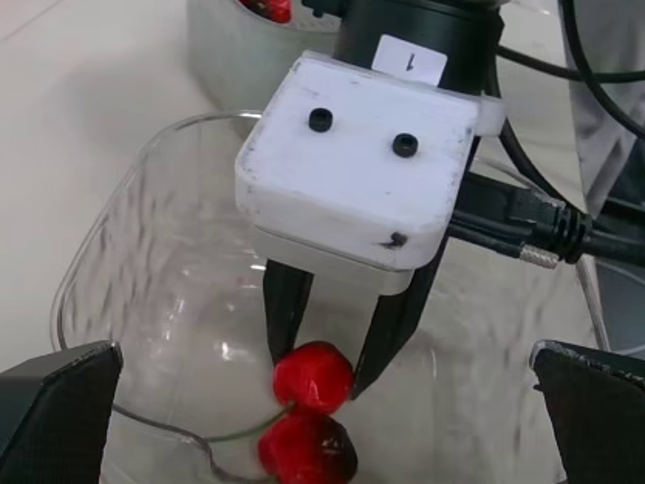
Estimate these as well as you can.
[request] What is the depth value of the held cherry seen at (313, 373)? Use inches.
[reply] Roughly 8.5 in.
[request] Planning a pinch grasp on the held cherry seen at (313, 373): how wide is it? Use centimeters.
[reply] Looks like 2.8 cm.
